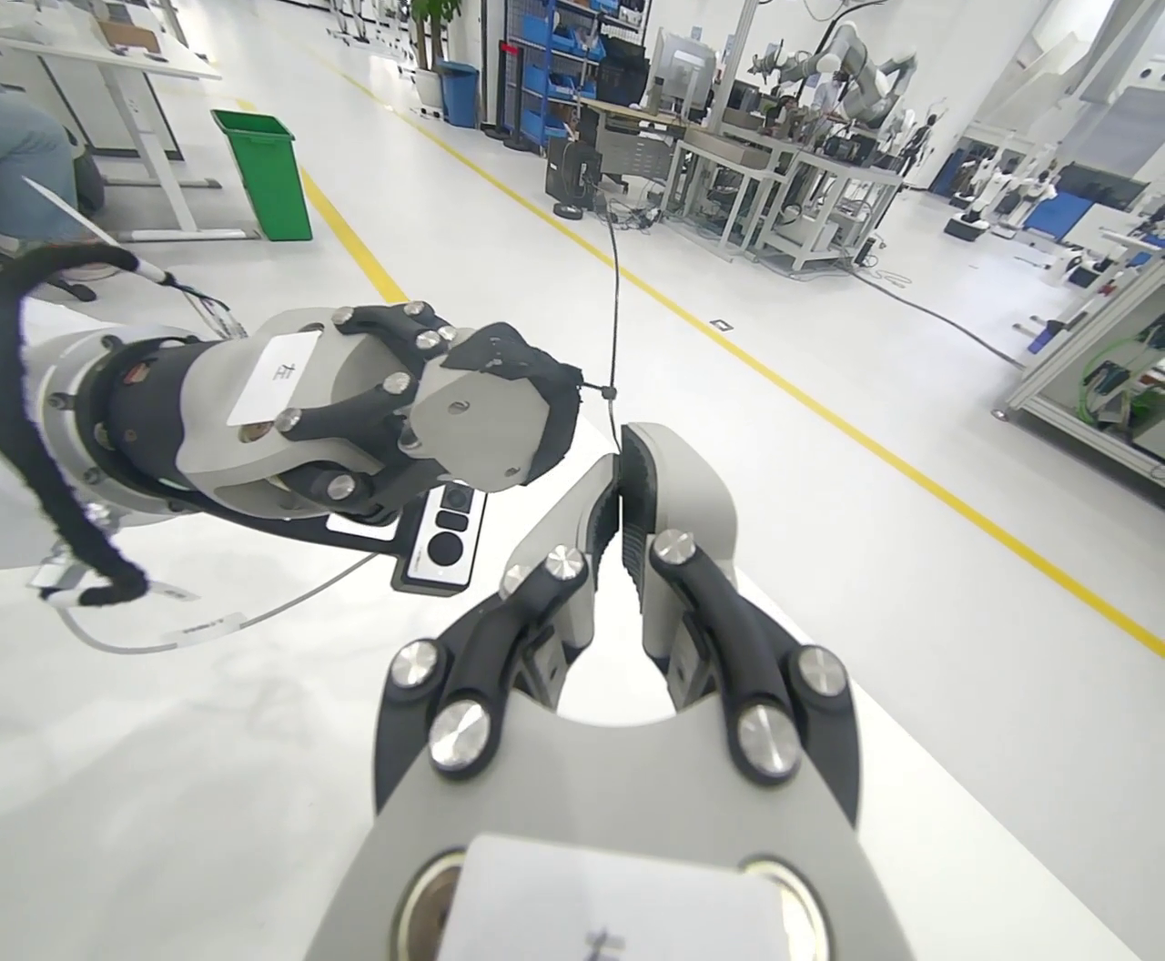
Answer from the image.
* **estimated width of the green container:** 10 in.
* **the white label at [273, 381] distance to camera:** 5 in.
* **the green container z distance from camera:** 69 in.
